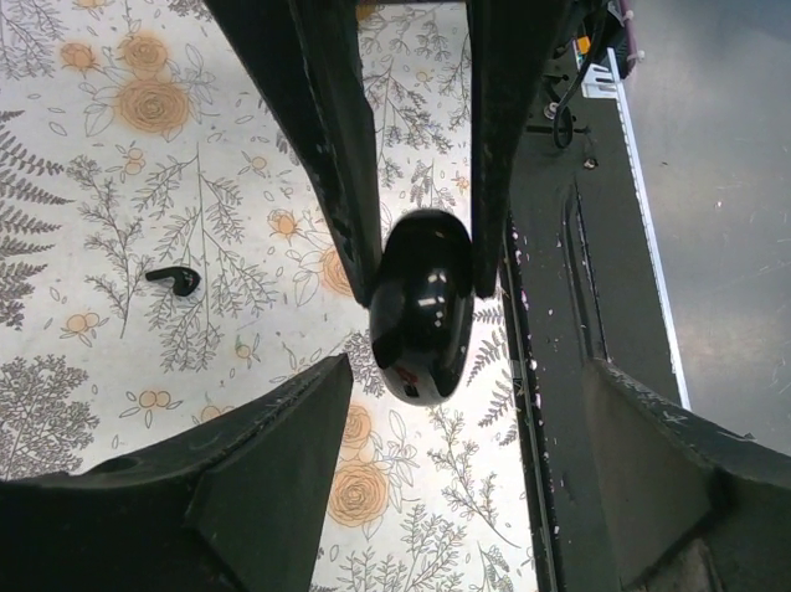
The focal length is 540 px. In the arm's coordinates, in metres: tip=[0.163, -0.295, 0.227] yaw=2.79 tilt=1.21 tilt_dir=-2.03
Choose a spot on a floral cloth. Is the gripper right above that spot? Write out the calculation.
Floral cloth: at (119, 161)
Spot straight below the gripper: (464, 370)
Error right in the picture ≈ -0.175 m
Error up in the picture ≈ 0.165 m
Picture right, in the arm's axes = (cos(yaw), sin(yaw)) = (cos(2.79), sin(2.79)) = (-0.939, 0.344)
Picture up, in the arm's axes = (-sin(yaw), cos(yaw)) = (-0.344, -0.939)
Move = error right * picture right + error up * picture up = -0.175 * (-0.939, 0.344) + 0.165 * (-0.344, -0.939) = (0.108, -0.215) m
Goal = tip + move = (0.163, -0.295) + (0.108, -0.215) = (0.271, -0.510) m
Length of the move = sqrt(0.108^2 + (-0.215)^2) = 0.241 m
Lined up (within 0.02 m)? 0.241 >= 0.02, so no
